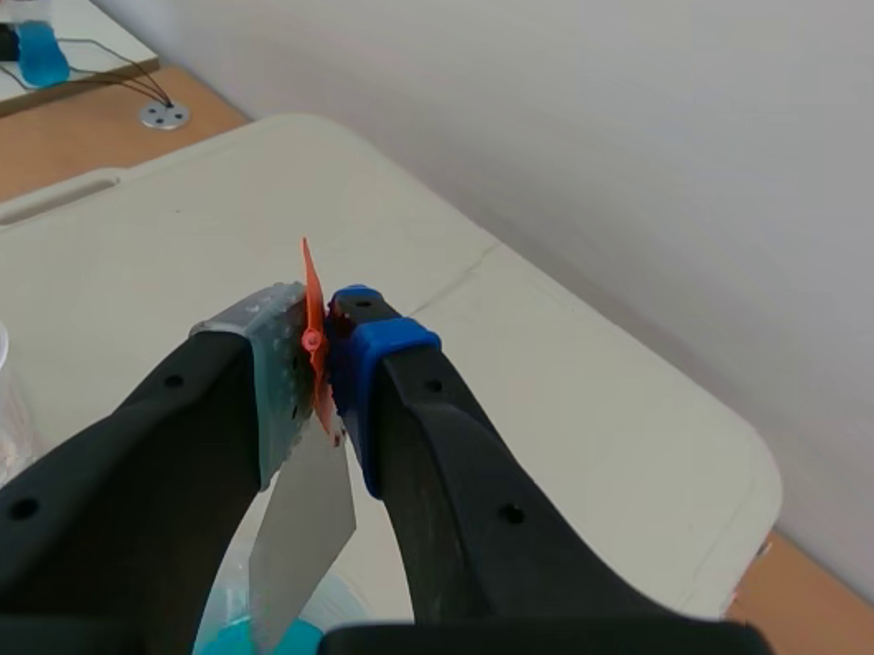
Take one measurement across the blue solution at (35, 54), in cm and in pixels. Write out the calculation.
Actual span ≈ 5.9 cm
Edges: (19, 59), (58, 48)
Apparent span = √((58 − 19)² + (59 − 48)²) = 41 px
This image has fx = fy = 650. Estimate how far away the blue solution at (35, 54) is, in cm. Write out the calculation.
Depth = focal length × actual span ÷ apparent span = 650 × 5.9 ÷ 41 = 93.5 cm
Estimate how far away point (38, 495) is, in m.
0.065
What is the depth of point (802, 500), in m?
0.633
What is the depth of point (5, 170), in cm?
85.0
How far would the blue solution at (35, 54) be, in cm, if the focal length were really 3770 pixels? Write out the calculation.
Depth = focal length × actual span ÷ apparent span = 3770 × 5.9 ÷ 41 = 542.5 cm
